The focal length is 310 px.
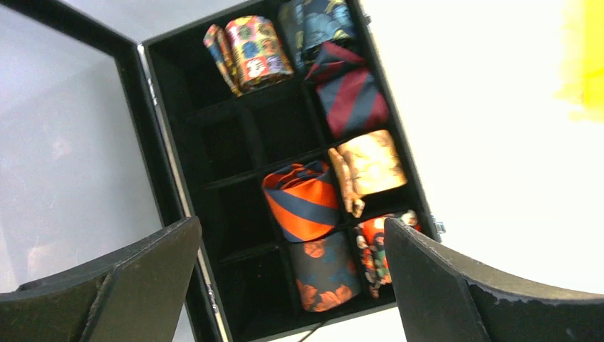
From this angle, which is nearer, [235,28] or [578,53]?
[235,28]

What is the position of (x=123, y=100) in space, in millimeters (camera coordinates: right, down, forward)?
(-192, -75, 320)

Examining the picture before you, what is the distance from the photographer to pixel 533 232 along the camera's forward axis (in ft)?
1.197

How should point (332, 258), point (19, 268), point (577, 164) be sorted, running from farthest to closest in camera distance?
point (577, 164)
point (332, 258)
point (19, 268)

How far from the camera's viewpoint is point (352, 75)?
12.79 inches

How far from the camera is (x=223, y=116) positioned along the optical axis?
1.261 feet

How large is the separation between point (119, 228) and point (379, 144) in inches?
10.25

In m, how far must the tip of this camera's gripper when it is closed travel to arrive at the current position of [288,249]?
0.199

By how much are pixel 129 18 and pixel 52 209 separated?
9.42 inches

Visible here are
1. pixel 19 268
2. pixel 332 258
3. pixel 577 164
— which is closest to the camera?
pixel 19 268

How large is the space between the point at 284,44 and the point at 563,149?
35.2cm

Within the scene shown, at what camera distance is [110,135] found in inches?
11.45

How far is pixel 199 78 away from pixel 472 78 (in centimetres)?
34.1

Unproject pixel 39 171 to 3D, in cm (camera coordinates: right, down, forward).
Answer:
(-19.0, 0.0, 21.6)

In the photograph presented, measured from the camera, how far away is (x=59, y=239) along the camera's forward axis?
22.0 centimetres

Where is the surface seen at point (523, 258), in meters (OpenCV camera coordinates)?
(0.261, 0.103, 0.366)

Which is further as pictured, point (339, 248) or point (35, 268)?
point (339, 248)

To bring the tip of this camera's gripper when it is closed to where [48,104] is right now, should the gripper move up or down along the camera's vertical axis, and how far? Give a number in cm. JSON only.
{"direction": "up", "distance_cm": 7.7}

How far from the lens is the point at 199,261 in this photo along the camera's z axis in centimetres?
32.7

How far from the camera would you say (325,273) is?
12.51 inches

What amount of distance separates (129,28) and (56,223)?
23.3 centimetres

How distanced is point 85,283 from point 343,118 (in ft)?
0.920

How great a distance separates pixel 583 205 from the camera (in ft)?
1.178

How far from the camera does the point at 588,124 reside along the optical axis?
0.360 metres

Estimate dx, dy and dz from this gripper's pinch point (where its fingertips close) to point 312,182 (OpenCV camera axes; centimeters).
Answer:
(1.4, -1.4, 16.5)

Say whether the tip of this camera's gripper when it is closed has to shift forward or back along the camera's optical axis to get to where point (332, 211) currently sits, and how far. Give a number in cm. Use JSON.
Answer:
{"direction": "forward", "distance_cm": 17.4}
